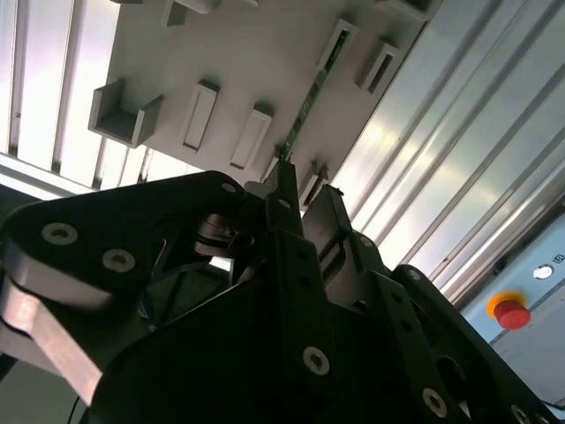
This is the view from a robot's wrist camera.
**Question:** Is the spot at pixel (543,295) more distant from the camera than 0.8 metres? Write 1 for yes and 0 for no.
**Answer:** 0

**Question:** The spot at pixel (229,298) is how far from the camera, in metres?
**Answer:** 0.080 metres.

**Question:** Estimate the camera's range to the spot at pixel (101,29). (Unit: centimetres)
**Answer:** 26.8 centimetres.

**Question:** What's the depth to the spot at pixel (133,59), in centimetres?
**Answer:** 27.2 centimetres.

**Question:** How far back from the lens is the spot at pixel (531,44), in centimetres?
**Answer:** 26.2 centimetres.

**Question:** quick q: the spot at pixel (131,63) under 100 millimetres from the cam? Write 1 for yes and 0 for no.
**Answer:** 0

